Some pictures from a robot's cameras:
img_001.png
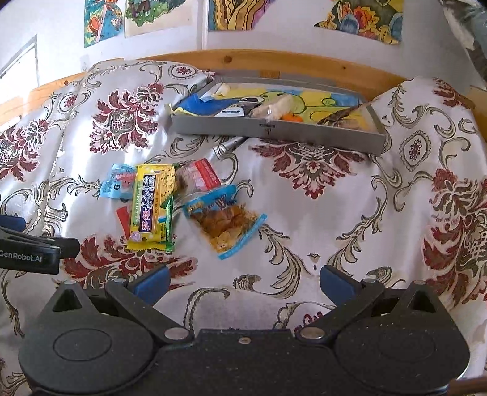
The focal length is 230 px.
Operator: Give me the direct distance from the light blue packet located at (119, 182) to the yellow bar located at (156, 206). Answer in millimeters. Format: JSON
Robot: {"answer_mm": 99}
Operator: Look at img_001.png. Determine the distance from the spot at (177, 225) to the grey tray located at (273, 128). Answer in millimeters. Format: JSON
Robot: {"answer_mm": 196}
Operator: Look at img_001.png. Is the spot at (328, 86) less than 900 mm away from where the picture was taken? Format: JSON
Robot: {"answer": true}
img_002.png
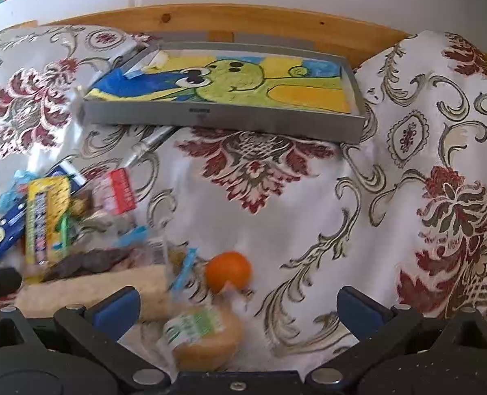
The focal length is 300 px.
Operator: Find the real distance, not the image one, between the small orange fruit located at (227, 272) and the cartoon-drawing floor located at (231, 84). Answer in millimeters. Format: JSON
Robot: {"answer_mm": 316}
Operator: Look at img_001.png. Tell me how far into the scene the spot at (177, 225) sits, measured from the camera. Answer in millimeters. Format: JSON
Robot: {"answer_mm": 275}
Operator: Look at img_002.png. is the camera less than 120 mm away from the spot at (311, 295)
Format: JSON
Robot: {"answer": false}
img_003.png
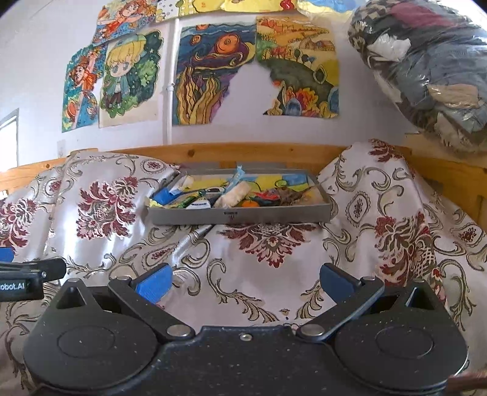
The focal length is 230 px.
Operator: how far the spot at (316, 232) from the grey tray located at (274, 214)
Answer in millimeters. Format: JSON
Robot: {"answer_mm": 81}
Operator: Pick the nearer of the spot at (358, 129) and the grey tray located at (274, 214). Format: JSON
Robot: {"answer": "grey tray located at (274, 214)"}
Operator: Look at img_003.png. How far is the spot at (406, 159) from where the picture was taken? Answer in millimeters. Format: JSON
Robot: {"answer_mm": 556}
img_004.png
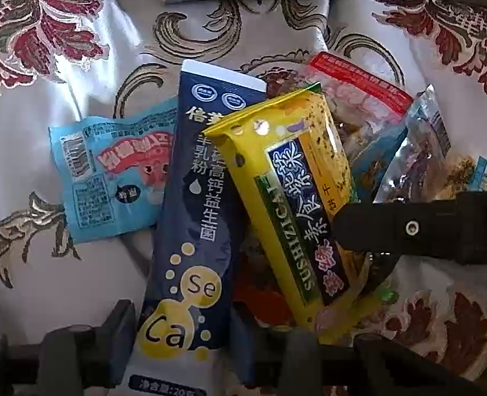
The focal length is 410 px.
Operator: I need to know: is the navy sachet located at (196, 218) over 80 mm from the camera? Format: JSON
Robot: {"answer": true}
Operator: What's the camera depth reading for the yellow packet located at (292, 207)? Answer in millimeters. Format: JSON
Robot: {"answer_mm": 163}
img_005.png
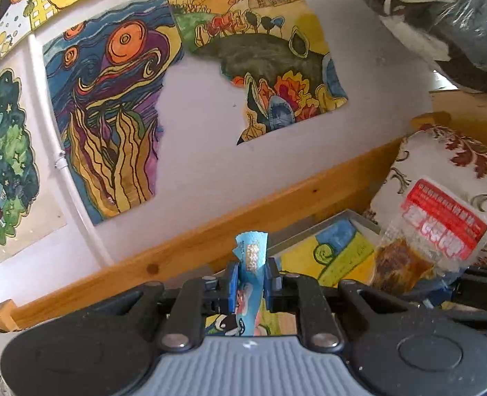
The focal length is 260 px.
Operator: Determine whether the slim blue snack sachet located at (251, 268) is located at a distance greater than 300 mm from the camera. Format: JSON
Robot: {"answer": false}
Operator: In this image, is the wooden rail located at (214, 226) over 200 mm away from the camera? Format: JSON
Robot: {"answer": true}
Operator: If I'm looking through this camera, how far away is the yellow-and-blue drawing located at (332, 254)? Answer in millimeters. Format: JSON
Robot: {"answer_mm": 379}
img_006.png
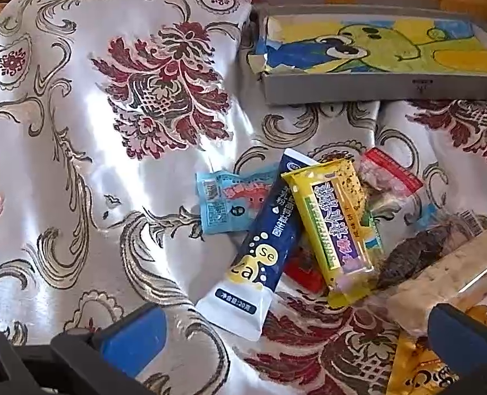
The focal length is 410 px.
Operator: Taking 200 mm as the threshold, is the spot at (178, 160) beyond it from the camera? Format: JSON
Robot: {"answer": true}
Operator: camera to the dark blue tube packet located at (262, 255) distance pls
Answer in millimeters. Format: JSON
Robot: {"answer_mm": 281}
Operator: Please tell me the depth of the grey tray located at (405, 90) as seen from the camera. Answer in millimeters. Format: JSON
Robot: {"answer_mm": 402}
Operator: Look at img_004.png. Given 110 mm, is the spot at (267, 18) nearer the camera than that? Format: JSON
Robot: {"answer": false}
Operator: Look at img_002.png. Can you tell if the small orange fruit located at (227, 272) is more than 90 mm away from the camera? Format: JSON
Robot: {"answer": true}
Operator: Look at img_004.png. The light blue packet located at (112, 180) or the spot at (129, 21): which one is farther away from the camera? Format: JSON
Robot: {"answer": "spot at (129, 21)"}
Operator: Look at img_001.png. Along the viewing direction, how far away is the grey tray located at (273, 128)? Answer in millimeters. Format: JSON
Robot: {"answer_mm": 332}
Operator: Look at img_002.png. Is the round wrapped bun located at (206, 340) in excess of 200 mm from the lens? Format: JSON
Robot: {"answer": false}
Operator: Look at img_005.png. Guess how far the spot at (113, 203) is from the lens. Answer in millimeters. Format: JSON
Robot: {"answer_mm": 403}
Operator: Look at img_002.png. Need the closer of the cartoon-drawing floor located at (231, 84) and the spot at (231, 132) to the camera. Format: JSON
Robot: {"answer": "spot at (231, 132)"}
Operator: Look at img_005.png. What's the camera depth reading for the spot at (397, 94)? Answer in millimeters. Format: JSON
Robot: {"answer_mm": 480}
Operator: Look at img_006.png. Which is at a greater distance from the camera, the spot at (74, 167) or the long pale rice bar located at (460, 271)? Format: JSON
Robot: {"answer": "spot at (74, 167)"}
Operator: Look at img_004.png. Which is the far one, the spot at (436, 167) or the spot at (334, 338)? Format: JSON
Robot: {"answer": "spot at (436, 167)"}
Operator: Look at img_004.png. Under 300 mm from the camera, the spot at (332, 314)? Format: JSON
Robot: {"answer": true}
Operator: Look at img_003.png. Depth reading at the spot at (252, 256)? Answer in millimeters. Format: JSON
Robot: {"answer_mm": 347}
